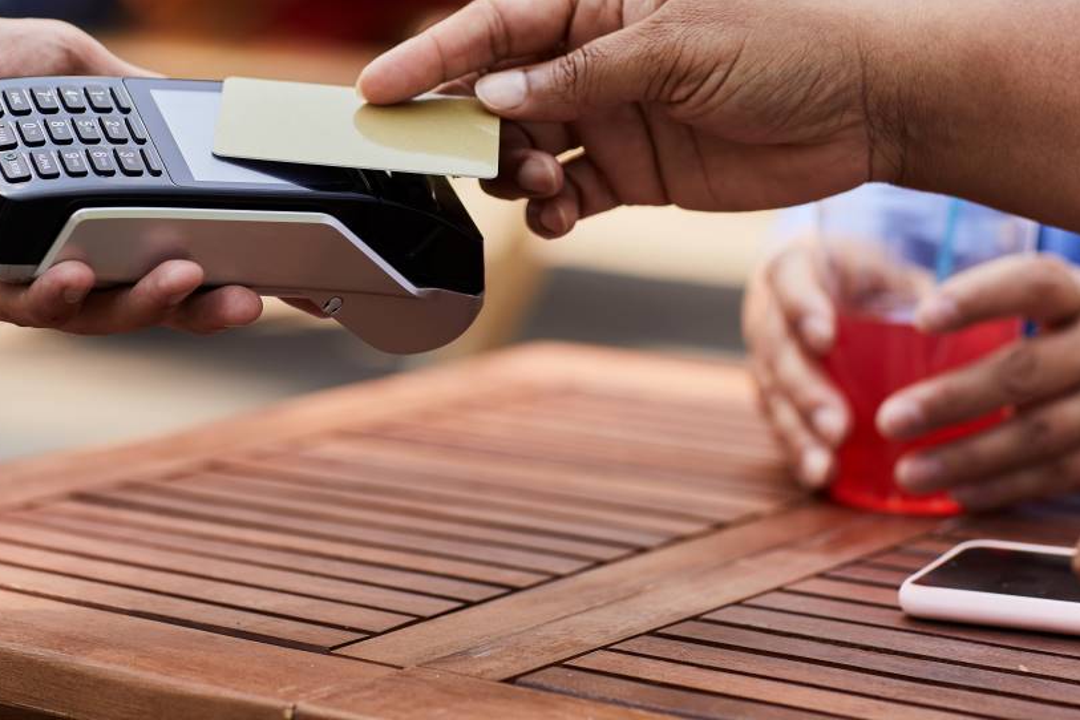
camera depth of the gold credit card at pixel (x=354, y=129) = 970 millimeters
camera depth of the red drink in cup at pixel (x=884, y=331) = 1090 millimeters
depth reading for the card payment terminal at pixel (x=198, y=207) = 950 millimeters
the spot at pixel (x=384, y=257) z distance from camera = 965 millimeters
